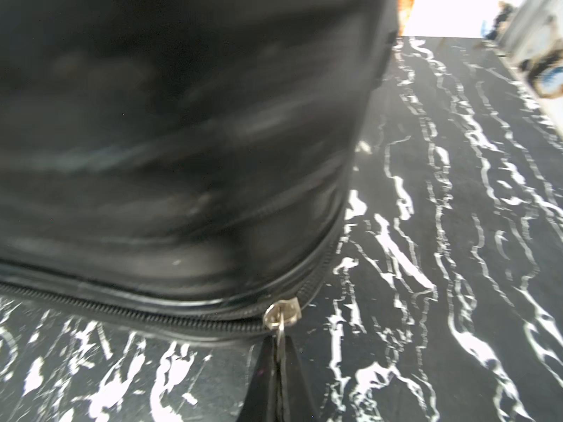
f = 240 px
Estimate how far from the lens the spot at pixel [553, 230] is. Use centimeters. No need to be exact. Leave out the unit.
22
Straight-line distance, the spot at pixel [488, 218] to the spot at pixel [495, 356]? Use centimeters. No need to be exact. Leave out the unit.
12
is the spot at pixel [495, 356] more distant from the lens than the spot at pixel [488, 218]
Answer yes or no.
no
In this image, which is closer: the spot at pixel [361, 315] or the spot at pixel [453, 160]?
spot at pixel [361, 315]
How far off is the spot at pixel [386, 302] from whoever took this picture? Use centimeters. No need to be exact. Leave out the unit.
19
